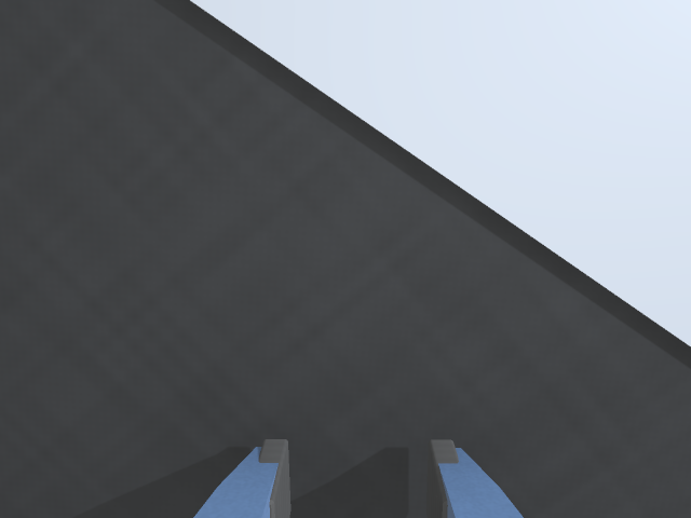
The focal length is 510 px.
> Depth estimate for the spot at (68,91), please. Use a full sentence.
The range from the camera to the spot at (68,91) is 97mm.
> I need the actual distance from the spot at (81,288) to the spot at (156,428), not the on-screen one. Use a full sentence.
The vector from the spot at (81,288) to the spot at (156,428) has a length of 34mm.
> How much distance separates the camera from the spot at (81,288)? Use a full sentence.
The spot at (81,288) has a depth from the camera of 106mm.
